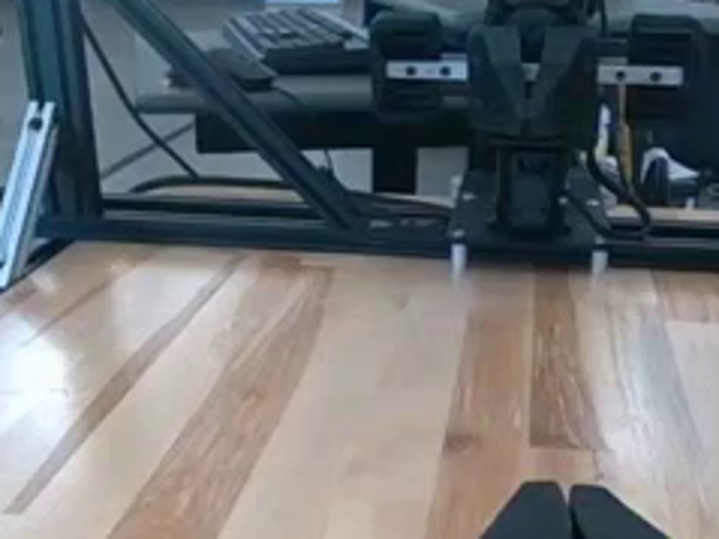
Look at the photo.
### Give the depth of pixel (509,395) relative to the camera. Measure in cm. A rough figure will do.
It's about 54 cm away.

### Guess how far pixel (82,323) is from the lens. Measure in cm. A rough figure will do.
About 64 cm.

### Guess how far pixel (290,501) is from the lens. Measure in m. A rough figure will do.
That's 0.44 m.

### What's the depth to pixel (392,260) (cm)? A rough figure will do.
It's roughly 76 cm from the lens.

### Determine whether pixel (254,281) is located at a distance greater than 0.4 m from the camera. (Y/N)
Y

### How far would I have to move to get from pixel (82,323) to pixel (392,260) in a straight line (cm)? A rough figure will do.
About 24 cm.

